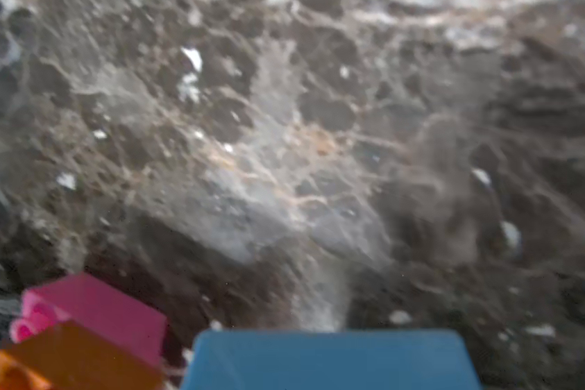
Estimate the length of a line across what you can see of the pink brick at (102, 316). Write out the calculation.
True span ≈ 3.8 cm
Endpoints: (22, 302), (165, 328)
Span in pixels = sqrt((165 - 22)^2 + (328 - 302)^2) = 145 px
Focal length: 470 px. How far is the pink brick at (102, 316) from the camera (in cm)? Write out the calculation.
Distance from the camera = focal length * true span / span in pixels = 470 * 3.8 / 145 = 12.3 cm
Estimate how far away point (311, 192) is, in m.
0.11
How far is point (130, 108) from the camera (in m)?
0.12
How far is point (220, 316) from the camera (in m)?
0.13
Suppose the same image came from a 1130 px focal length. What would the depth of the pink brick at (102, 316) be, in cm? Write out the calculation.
Distance from the camera = focal length * true span / span in pixels = 1130 * 3.8 / 145 = 29.6 cm
